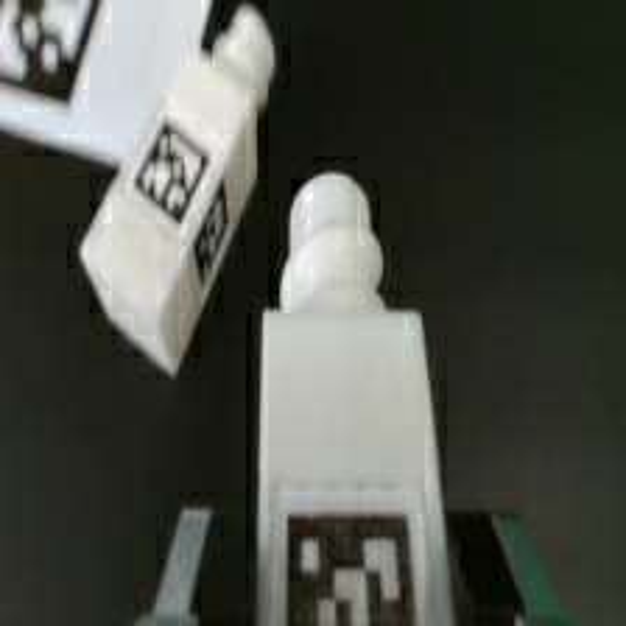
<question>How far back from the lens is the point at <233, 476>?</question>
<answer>16.2cm</answer>
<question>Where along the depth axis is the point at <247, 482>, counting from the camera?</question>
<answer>16.2cm</answer>
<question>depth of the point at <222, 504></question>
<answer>16.0cm</answer>
